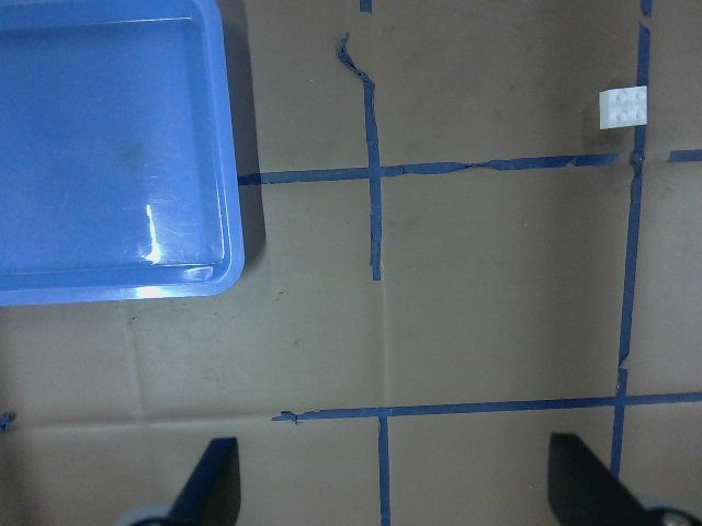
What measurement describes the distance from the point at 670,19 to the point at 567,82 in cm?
10.0

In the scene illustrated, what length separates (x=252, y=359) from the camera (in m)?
0.50

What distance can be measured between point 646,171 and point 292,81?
1.083 feet

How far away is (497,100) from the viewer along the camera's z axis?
1.471 ft

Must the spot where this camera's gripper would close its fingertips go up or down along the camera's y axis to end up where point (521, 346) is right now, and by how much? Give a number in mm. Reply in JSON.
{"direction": "down", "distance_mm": 26}

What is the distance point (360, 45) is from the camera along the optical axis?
439 millimetres

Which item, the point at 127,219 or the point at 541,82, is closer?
the point at 541,82

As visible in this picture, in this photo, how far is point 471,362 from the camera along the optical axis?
1.649 ft

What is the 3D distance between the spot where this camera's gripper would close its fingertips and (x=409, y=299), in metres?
0.33

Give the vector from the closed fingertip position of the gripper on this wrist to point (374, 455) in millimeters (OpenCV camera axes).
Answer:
(7, 143, 366)

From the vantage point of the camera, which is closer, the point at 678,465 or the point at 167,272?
the point at 167,272

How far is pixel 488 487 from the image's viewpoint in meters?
0.53

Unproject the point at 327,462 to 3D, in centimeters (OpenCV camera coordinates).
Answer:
(-3.1, 21.2, 52.8)

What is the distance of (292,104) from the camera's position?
1.477 ft

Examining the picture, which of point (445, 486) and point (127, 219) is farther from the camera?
point (445, 486)

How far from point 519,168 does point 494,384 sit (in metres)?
0.21

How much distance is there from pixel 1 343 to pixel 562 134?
0.57 metres

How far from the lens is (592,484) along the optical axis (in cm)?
11.8

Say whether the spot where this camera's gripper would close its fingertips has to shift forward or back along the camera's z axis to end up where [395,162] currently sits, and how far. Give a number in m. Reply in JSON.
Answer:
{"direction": "forward", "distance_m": 0.301}

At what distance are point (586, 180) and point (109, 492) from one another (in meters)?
0.58

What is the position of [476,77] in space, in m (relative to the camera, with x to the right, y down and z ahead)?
(0.104, -0.160, 0.444)

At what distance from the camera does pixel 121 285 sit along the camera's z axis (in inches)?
18.10

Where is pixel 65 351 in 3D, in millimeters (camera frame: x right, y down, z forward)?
(-291, 92, 504)

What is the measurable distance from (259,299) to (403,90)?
236mm

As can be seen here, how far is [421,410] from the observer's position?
0.51m

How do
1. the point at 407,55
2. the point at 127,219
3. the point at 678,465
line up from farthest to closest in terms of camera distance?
the point at 678,465, the point at 127,219, the point at 407,55

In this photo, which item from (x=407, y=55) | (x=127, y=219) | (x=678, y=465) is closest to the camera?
(x=407, y=55)
